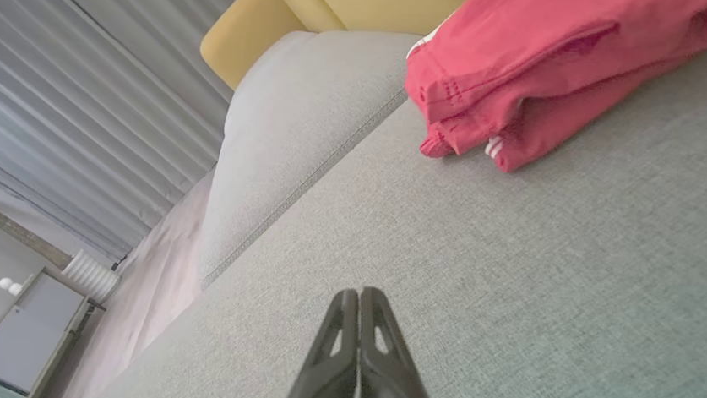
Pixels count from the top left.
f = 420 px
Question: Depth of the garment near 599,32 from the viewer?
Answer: around 18.5 cm

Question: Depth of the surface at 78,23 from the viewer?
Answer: around 323.3 cm

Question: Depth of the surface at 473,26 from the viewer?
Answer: around 25.7 cm

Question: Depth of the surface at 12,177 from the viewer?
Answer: around 346.5 cm

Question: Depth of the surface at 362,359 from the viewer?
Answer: around 7.8 cm

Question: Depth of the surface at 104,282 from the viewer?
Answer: around 312.4 cm

